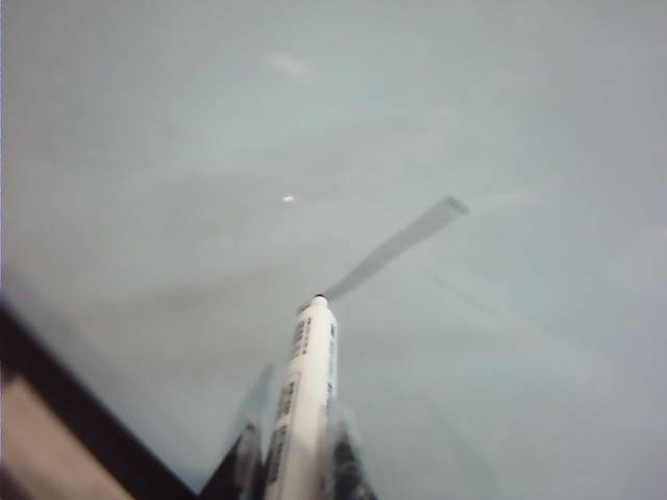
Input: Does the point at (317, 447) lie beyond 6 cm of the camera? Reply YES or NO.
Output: YES
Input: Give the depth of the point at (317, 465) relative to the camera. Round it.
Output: 9 cm
